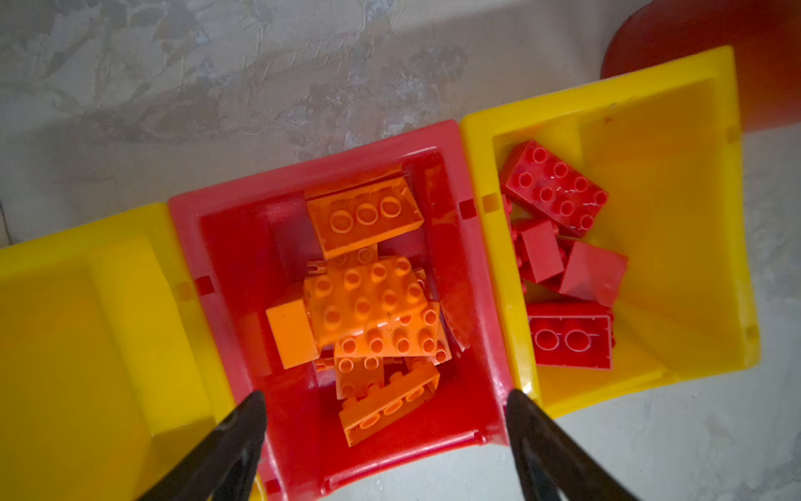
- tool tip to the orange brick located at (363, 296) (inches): 2.6
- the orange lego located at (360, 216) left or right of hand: left
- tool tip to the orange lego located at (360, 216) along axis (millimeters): 93
